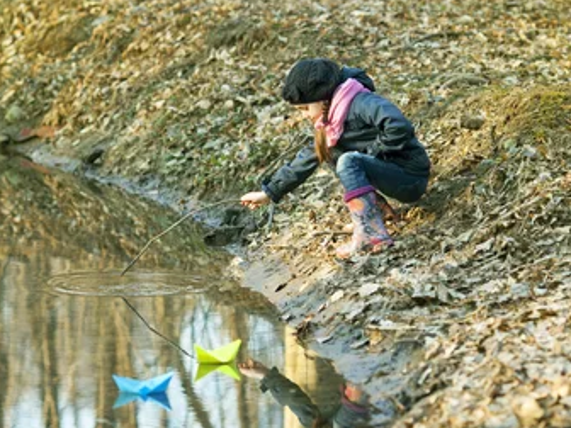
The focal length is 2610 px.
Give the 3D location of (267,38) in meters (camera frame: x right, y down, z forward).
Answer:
(-0.20, -2.02, 29.96)

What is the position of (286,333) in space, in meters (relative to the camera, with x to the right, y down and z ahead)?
(0.01, 0.80, 17.43)

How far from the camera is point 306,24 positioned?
98.6 feet

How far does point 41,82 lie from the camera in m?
35.5

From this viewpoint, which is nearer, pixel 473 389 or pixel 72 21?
pixel 473 389

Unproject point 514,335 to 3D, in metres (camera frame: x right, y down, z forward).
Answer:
(1.23, 0.65, 14.03)

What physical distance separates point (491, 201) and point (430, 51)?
8.80m

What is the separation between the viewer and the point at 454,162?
1980 centimetres

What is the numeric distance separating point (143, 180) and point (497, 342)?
14631 mm

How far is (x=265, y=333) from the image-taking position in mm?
17493

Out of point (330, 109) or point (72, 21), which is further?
point (72, 21)

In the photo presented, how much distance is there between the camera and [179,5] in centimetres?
3458

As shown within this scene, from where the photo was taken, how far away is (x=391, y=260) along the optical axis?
58.5 ft

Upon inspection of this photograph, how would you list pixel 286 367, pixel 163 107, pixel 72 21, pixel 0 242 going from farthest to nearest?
1. pixel 72 21
2. pixel 163 107
3. pixel 0 242
4. pixel 286 367

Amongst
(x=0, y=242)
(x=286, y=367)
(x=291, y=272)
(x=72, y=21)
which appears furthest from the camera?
(x=72, y=21)

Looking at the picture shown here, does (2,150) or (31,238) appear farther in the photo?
(2,150)

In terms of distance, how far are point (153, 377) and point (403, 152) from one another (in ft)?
11.6

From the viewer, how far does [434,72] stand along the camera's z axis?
25.3 metres

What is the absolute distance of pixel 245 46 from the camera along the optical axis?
30142 mm

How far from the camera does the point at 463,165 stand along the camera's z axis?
1954 centimetres

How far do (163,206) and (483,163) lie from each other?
7.77 meters

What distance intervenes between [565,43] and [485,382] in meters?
14.4

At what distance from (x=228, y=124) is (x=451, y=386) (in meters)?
14.0
